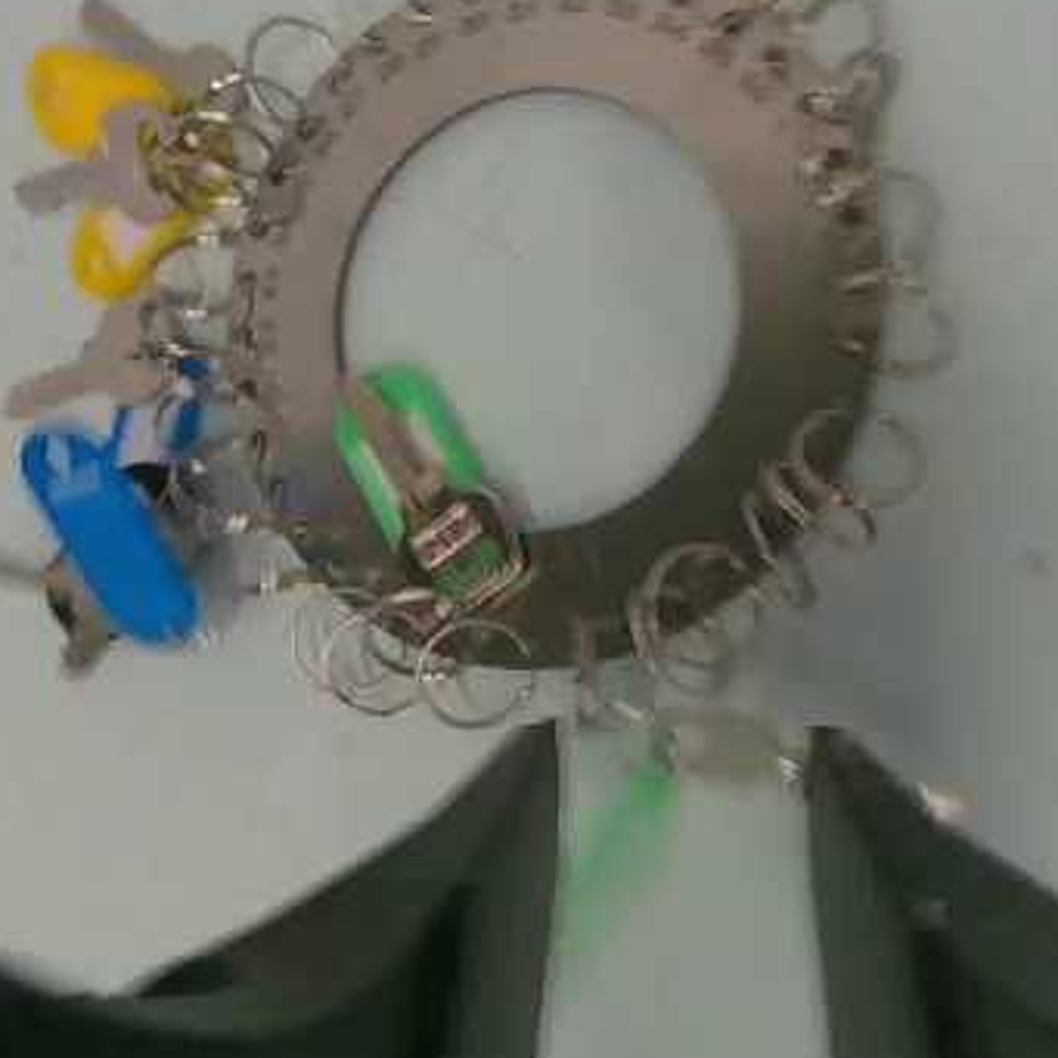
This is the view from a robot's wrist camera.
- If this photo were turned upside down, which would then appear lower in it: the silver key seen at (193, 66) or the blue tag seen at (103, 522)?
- the silver key
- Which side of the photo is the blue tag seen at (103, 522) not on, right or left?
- right
